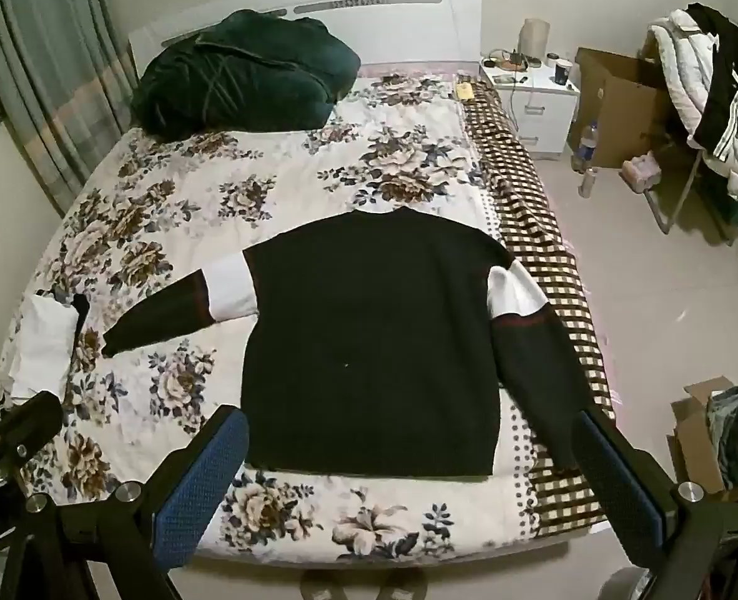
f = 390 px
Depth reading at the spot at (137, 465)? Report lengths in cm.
65.6 cm.
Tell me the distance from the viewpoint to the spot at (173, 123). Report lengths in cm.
128.8 cm.
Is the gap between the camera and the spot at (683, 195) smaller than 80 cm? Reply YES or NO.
NO.
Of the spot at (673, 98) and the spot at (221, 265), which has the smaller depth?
The spot at (221, 265).
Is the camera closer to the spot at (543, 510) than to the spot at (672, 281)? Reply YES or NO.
YES.
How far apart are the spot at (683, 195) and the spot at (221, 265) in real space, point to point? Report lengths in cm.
193.2 cm.
